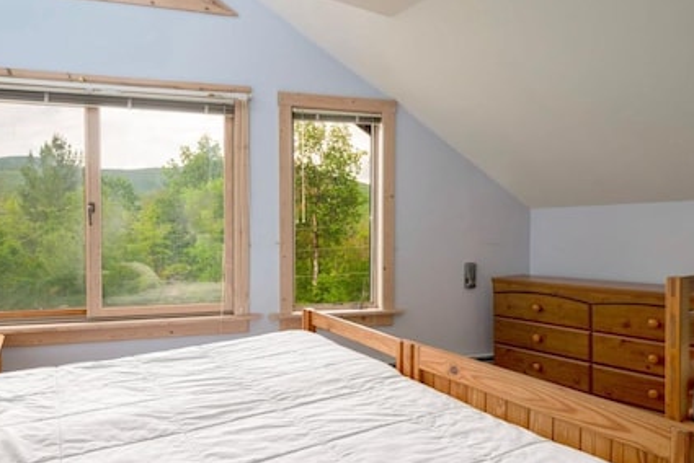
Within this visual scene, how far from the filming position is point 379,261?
3.52 m

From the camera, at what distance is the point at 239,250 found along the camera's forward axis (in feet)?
10.5

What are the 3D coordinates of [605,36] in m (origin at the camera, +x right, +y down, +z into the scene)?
(1.06, -0.80, 2.16)

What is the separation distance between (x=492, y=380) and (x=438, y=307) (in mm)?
2189

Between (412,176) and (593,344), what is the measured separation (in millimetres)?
1548

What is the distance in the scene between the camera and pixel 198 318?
3.11 m

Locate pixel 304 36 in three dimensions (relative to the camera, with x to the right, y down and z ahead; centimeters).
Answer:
(-27, -126, 336)

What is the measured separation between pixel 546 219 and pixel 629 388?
4.70 ft

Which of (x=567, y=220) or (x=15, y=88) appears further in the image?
(x=567, y=220)

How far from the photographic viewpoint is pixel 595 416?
1.20 m

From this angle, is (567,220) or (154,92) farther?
(567,220)

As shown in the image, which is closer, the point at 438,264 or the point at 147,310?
the point at 147,310

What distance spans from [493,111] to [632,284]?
4.50ft

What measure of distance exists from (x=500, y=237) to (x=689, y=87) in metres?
1.81

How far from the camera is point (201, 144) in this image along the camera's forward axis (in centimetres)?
320

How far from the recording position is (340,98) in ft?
11.3

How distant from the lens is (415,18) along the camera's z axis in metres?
2.67

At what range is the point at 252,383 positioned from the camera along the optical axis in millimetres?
1674

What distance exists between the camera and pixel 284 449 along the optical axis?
120 cm

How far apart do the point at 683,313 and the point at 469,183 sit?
1916 mm

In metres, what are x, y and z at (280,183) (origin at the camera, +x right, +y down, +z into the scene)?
(-0.42, -0.30, 3.28)
